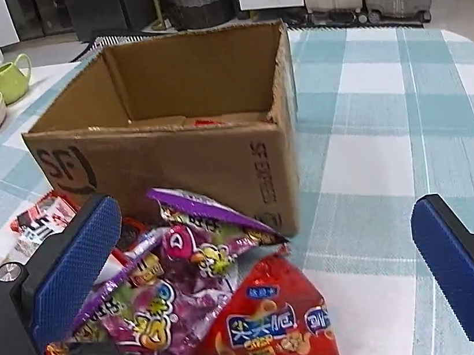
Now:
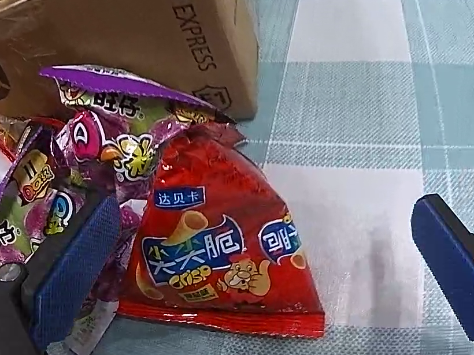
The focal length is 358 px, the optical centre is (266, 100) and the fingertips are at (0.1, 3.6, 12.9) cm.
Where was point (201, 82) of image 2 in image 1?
[263, 210]
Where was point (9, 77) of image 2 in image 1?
[98, 180]
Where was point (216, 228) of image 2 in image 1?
[280, 311]
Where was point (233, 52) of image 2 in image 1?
[290, 193]
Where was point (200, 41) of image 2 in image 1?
[269, 185]
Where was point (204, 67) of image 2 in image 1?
[267, 201]
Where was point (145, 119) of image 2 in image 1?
[222, 234]
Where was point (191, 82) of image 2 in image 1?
[256, 209]
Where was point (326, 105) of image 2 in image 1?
[349, 228]
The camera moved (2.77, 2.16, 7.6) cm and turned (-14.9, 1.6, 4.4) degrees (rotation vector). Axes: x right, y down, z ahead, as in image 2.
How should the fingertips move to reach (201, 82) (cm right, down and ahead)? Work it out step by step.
Same point in image 1: (263, 210)
Lens distortion: small
With the camera's turn undone = (263, 210) rotated by (14.9, -1.6, -4.4) degrees = (258, 114)
Shift in x = 258 - 201 = 57 px
Pixels from centre = 258 - 266 = -8 px
Depth = (focal length × move right - pixels from centre × move ahead) / shift = (358 × 2.77 - (-8) × 7.6) / 57 = (991.66 - (-60.8)) / 57 = 1052.46 / 57 = 18.5 cm
Right of the camera = (x - centre x) × depth / focal length = (201 - 266) × 18.5 / 358 = -3.4 cm
Down from the camera = (y - centre y) × depth / focal length = (82 - 100) × 18.5 / 358 = -0.9 cm
Offset = (right, down, depth) - fingertips = (-3.4, -0.9, 18.5) - (0.1, 3.6, 12.9) = (-3.5, -4.5, 5.6) cm
Between the fingers? no
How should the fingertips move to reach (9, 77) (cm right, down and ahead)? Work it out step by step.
Same point in image 1: (98, 180)
Lens distortion: too large to triangulate
Depth by eye ≈ 18.1 cm
Right of the camera ≈ -16.1 cm
Down from the camera ≈ -1.5 cm
Offset = (right, down, depth) - fingertips = (-16.1, -1.5, 18.1) - (0.1, 3.6, 12.9) = (-16.2, -5.1, 5.2) cm
Between the fingers? no
